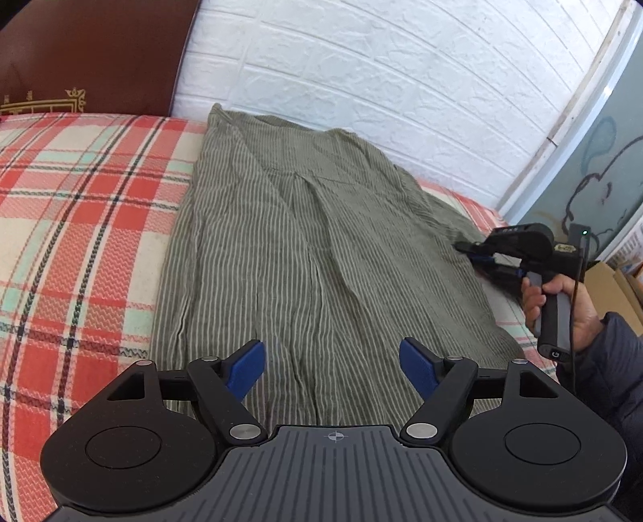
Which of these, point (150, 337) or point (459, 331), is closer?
point (150, 337)

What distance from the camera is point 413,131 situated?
52.9 cm

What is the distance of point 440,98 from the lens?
47.8 centimetres

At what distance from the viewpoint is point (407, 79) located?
442 millimetres

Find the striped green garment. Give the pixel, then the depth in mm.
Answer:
(306, 249), 262 mm

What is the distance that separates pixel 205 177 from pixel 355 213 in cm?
17.8

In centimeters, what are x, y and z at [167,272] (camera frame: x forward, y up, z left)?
(21.3, 0.2, 13.0)

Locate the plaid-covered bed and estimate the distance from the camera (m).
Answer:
(76, 209), 0.214 m

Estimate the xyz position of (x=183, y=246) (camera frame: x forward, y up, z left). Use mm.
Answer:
(232, 23, 125)

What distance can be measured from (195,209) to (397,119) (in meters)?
0.420

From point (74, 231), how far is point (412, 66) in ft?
1.768

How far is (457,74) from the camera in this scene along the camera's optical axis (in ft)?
1.437

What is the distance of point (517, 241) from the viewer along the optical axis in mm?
313

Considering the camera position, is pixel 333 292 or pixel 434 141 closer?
pixel 333 292

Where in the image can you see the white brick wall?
[362,60]

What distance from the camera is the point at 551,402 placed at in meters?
0.061

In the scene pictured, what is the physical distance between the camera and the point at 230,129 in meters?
0.334

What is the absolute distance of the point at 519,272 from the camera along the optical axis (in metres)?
0.339

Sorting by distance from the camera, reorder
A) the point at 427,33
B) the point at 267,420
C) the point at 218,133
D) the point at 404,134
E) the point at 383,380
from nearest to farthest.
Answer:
the point at 267,420, the point at 383,380, the point at 218,133, the point at 427,33, the point at 404,134

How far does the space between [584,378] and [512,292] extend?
206mm
